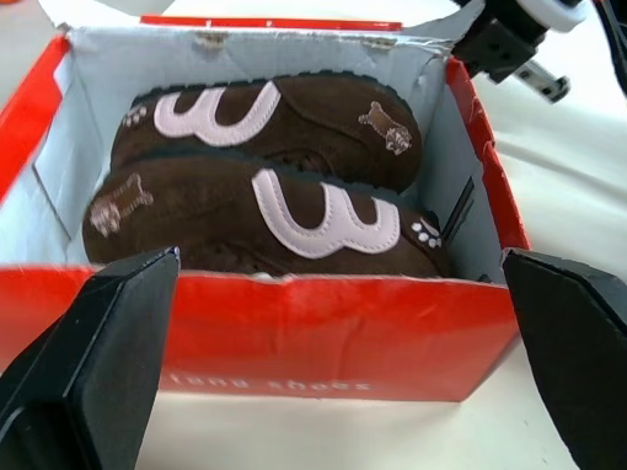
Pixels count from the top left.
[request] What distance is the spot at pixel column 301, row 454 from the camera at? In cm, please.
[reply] 18.7cm
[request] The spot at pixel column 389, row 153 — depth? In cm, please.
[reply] 23.4cm
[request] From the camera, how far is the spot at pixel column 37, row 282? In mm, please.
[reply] 128mm
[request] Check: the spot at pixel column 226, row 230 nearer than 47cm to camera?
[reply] yes
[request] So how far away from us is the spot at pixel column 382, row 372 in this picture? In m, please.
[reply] 0.184m
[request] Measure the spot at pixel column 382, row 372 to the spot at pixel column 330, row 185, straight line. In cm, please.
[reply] 7.9cm
